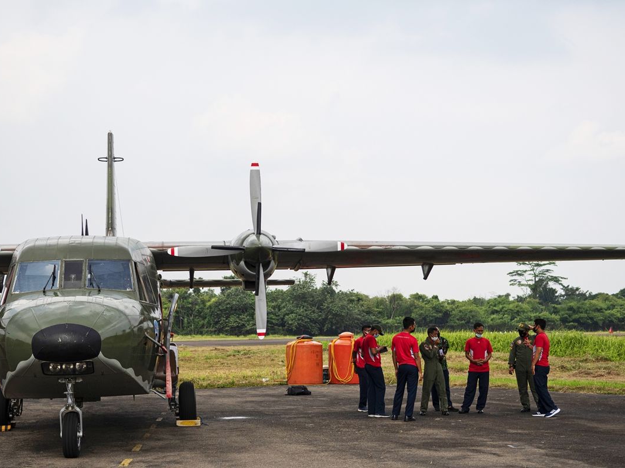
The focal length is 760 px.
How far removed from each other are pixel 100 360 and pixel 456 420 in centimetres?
634

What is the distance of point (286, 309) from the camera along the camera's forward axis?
6352cm

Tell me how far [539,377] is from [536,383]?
0.40ft

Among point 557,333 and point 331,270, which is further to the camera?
point 557,333

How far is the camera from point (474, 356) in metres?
13.5

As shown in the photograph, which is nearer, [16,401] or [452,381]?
[16,401]

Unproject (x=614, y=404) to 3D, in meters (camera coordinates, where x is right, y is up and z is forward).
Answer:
(5.87, -3.31, 14.73)

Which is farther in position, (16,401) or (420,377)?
(420,377)

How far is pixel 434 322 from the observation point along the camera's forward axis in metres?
66.3

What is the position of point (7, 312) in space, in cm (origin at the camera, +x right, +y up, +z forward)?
(-390, -101, 966)

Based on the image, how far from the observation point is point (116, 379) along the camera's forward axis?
31.1 feet

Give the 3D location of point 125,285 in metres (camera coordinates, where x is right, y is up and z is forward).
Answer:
(-2.71, -0.75, 10.92)

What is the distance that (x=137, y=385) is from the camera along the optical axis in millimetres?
9935

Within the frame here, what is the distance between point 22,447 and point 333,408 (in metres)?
6.29

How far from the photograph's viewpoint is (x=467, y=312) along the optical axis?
63.7m

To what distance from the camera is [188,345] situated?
45347 mm

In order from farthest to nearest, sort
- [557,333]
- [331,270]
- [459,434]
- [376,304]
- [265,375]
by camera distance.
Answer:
1. [376,304]
2. [557,333]
3. [265,375]
4. [331,270]
5. [459,434]

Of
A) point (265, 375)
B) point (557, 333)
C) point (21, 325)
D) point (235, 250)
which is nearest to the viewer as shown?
point (21, 325)

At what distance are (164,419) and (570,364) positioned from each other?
18060mm

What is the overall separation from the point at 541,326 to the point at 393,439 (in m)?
4.23

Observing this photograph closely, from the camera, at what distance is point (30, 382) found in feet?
30.1

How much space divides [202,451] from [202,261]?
25.4ft

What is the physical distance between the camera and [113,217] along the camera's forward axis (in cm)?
1843
